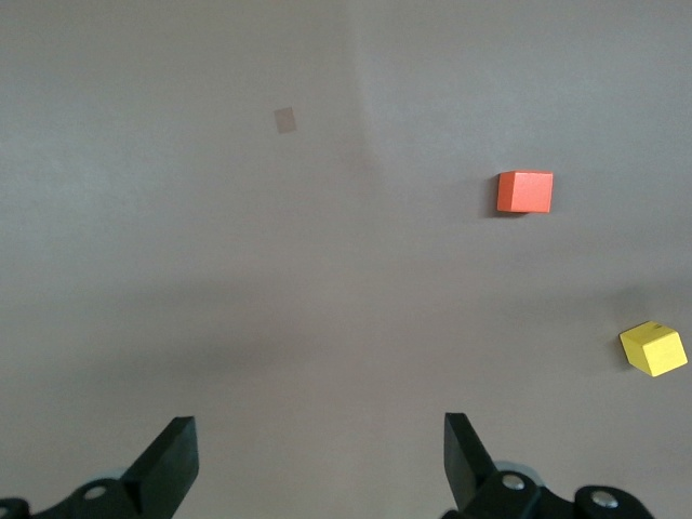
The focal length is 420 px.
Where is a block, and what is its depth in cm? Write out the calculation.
Position in the image: (652, 345)
Opposite edges: (644, 324), (663, 372)
Apparent size = √((663 - 644)² + (372 - 324)²) = 52 px
True size ≈ 6.6 cm
Distance from the camera = focal length · true size / apparent size = 420 · 6.6 / 52 = 53.3 cm
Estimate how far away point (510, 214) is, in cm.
55.5
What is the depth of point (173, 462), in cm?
13.0
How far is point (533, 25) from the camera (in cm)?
51.6
